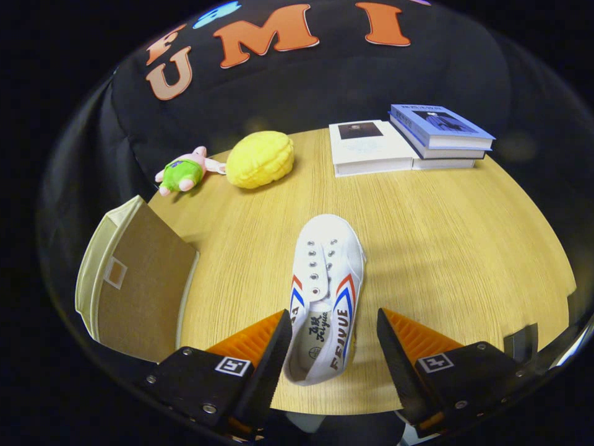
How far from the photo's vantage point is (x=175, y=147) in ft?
2.638

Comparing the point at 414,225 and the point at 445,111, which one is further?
the point at 445,111

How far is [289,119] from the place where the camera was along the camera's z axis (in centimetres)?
66.8

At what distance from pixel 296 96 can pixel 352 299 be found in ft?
2.393

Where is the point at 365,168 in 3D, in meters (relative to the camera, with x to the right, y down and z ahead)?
(0.136, -0.130, 0.382)

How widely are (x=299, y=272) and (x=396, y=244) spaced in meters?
0.147

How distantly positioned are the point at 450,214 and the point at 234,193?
1.509ft

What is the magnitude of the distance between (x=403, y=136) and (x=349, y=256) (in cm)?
40.0

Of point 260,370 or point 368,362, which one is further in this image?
point 368,362

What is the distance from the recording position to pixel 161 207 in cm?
58.0

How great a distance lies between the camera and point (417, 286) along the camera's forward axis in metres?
0.208

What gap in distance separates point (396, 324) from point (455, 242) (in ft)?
0.683

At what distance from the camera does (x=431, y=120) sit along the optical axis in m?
0.322

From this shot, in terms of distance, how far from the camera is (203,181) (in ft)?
1.939

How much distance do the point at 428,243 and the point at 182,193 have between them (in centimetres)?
67.9

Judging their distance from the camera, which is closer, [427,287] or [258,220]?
[427,287]

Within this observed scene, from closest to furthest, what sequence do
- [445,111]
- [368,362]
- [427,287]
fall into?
1. [368,362]
2. [427,287]
3. [445,111]

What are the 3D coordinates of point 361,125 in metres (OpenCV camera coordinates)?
(0.172, -0.331, 0.509)

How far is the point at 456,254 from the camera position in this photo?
214mm

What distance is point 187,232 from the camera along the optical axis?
43.6 centimetres

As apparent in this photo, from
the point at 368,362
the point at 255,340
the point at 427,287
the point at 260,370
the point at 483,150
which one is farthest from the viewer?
the point at 483,150

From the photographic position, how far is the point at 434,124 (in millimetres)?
301

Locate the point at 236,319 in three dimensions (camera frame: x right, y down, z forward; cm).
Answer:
(-9.4, 15.7, 25.5)
